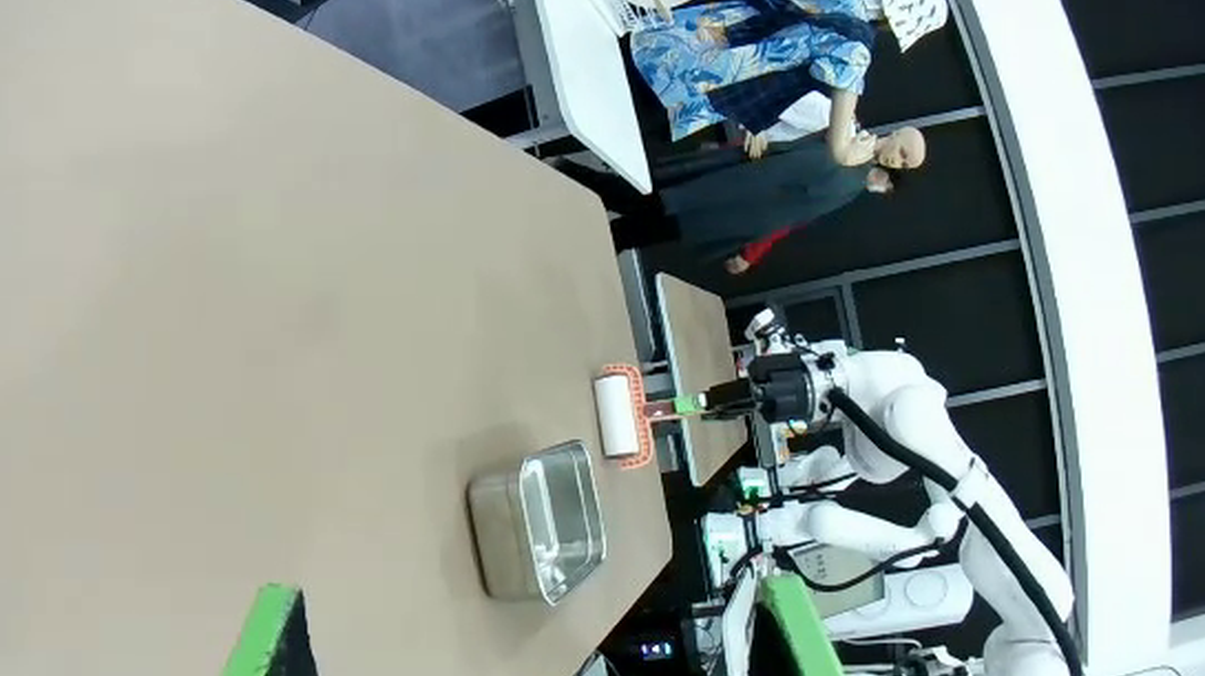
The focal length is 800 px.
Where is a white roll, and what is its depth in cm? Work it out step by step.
Location: (609, 389)
Opposite edges: (611, 375), (623, 456)
Size in pixels = √((623 - 611)² + (456 - 375)²) = 82 px
Real size ≈ 10.5 cm
Distance from the camera = focal length × real size / size in pixels = 800 × 10.5 / 82 = 102.4 cm
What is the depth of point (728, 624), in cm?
218.3
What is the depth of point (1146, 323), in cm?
309.9
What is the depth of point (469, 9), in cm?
309.4
